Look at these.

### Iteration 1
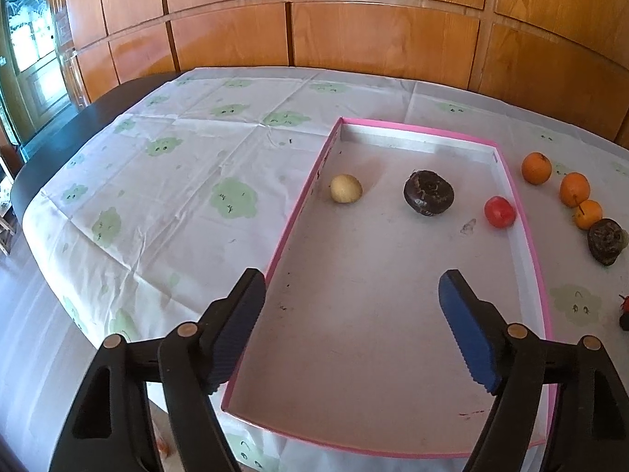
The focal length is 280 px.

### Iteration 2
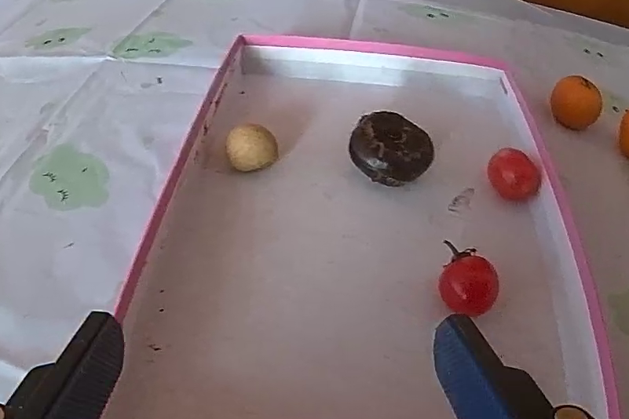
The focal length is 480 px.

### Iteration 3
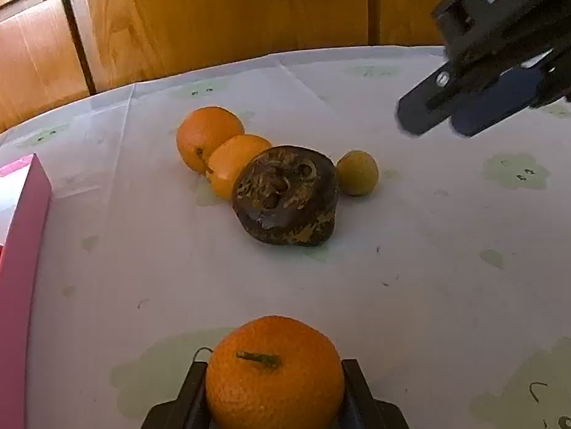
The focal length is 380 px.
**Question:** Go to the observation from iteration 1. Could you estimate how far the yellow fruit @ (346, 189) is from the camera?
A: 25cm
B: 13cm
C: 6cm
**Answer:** A

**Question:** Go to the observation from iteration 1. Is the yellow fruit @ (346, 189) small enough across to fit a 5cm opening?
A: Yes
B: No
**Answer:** A

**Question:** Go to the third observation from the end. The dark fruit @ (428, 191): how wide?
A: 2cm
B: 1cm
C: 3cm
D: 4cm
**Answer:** D

